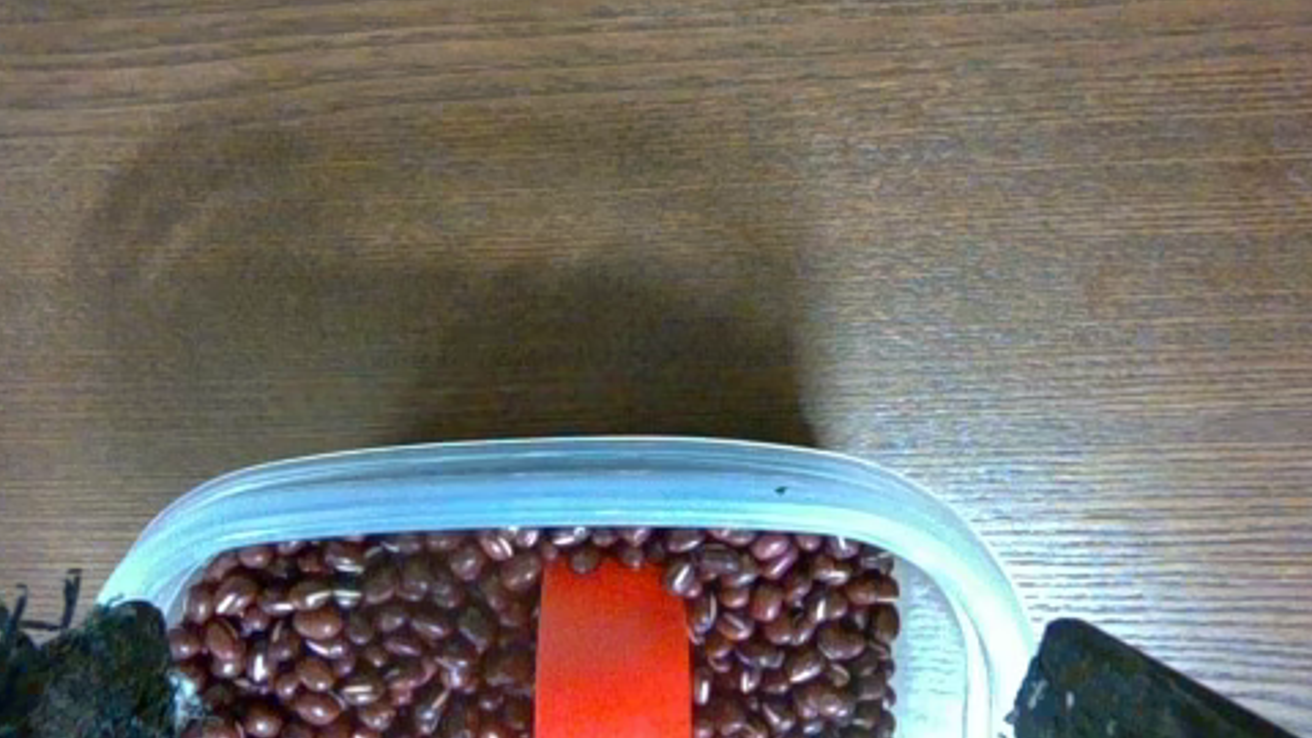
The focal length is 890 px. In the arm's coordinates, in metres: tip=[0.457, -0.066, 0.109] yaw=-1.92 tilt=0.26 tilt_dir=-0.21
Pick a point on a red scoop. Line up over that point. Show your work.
Red scoop: pixel (613, 638)
Spot straight below the gripper: (620, 508)
Gap right in the picture ≈ -0.002 m
Gap up in the picture ≈ -0.033 m
Picture right, in the arm's axes = (cos(yaw), sin(yaw)) = (cos(-1.92), sin(-1.92)) = (-0.342, -0.940)
Picture up, in the arm's axes = (-sin(yaw), cos(yaw)) = (0.940, -0.342)
Move = gap right * picture right + gap up * picture up = -0.002 * (-0.342, -0.940) + (-0.033) * (0.940, -0.342) = (-0.030, 0.013) m
Target = tip + move = (0.457, -0.066) + (-0.030, 0.013) = (0.427, -0.053) m
Length of the move = sqrt((-0.030)^2 + 0.013^2) = 0.033 m
Lined up before moving (within 0.02 m)? 0.033 >= 0.02, so no
